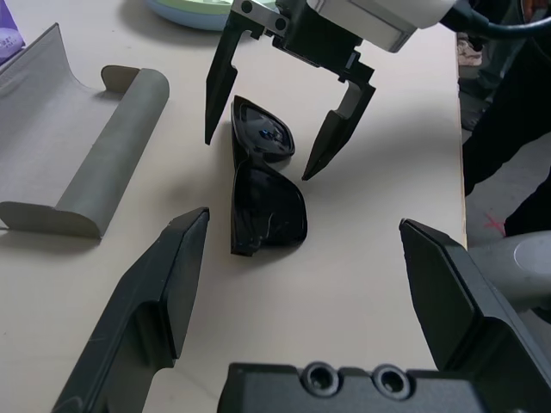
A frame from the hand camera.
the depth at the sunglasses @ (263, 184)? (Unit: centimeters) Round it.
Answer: 24 centimeters.
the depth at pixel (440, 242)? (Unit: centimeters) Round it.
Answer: 10 centimeters.
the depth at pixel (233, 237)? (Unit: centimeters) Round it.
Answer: 21 centimeters.
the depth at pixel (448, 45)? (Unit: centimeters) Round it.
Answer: 45 centimeters.
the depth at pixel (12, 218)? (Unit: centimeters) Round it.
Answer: 20 centimeters.
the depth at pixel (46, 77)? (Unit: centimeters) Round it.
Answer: 26 centimeters.
